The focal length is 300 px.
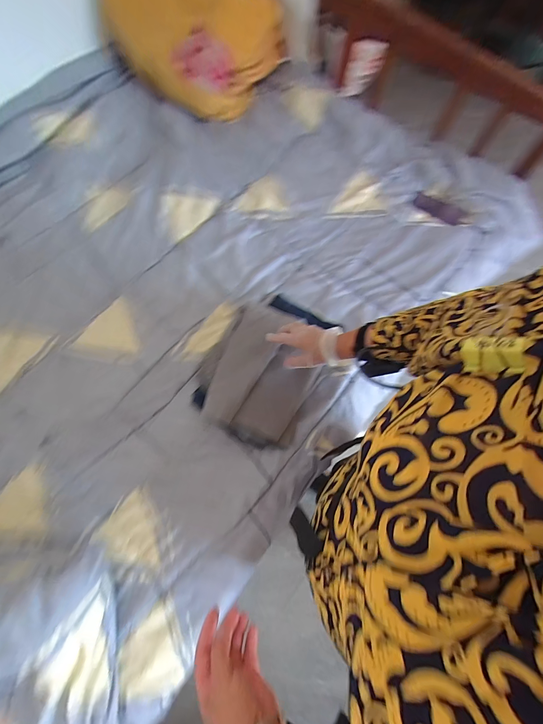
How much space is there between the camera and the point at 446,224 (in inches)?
33.58

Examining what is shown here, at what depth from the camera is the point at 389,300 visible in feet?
2.613

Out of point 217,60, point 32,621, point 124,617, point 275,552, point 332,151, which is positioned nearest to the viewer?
point 32,621

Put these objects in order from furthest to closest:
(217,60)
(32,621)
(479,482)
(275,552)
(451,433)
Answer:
1. (275,552)
2. (217,60)
3. (32,621)
4. (451,433)
5. (479,482)

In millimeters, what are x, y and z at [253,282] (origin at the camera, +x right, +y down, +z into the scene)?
(-49, -221, 824)

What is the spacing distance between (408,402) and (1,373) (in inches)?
36.07

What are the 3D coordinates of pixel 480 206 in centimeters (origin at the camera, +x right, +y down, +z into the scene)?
(59.8, -44.5, 85.4)

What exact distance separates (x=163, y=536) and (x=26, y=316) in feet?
2.185

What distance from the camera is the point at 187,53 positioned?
833mm

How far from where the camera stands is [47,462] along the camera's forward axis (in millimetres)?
675

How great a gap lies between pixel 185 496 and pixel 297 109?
1.153m

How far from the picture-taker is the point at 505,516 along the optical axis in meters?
0.154

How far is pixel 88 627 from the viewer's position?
519 mm

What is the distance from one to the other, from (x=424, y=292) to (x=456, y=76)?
56.2 cm

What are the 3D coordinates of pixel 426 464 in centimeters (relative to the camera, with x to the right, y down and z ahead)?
(10.4, 6.8, 19.9)

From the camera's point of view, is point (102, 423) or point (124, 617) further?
point (102, 423)

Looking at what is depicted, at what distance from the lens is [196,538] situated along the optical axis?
0.624m

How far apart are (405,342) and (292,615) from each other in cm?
115.7

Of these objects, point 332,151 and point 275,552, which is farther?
point 275,552

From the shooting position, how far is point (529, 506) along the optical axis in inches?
5.86

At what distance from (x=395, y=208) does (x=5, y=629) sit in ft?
4.118

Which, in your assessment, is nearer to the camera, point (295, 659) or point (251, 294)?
point (251, 294)

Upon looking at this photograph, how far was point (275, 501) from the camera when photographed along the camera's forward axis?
0.658 metres
